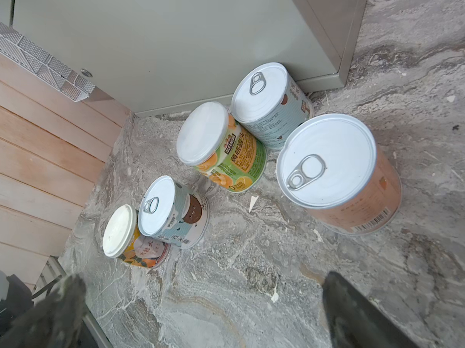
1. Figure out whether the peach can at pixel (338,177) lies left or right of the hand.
right
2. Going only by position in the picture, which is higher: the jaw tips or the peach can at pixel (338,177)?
the peach can at pixel (338,177)
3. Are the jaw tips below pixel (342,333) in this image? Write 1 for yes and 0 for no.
0
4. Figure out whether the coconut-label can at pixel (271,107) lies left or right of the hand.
right
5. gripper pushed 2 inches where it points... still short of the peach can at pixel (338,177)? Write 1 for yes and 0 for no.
1
